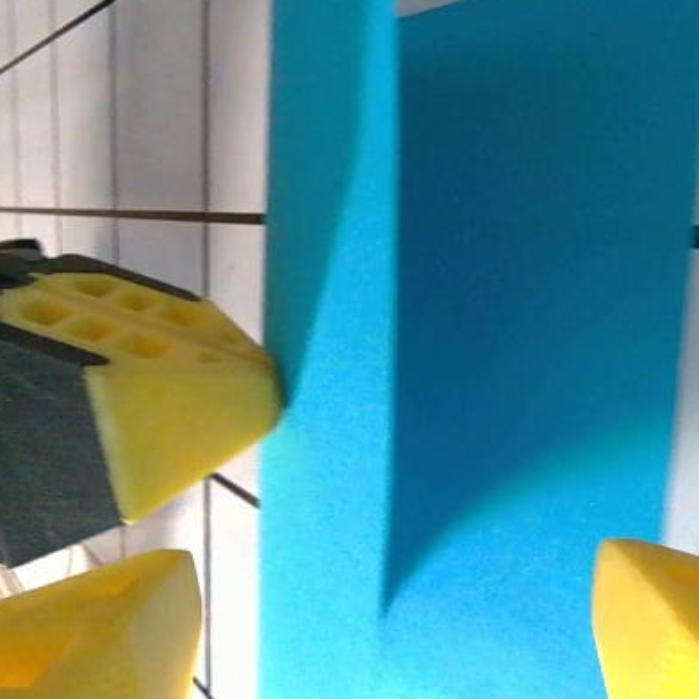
Lateral offset direction of the strip at (x=537, y=370) relative to the TCP: left or right? Answer in a sentence.
Relative to the end effector, the strip at (x=537, y=370) falls on the right.
How far past the fingertips, in the pointing direction, is the strip at (x=537, y=370) in metres? Answer in a sentence.
Projected onto the approach axis, the distance from the fingertips to the strip at (x=537, y=370) comes to 0.062 meters.
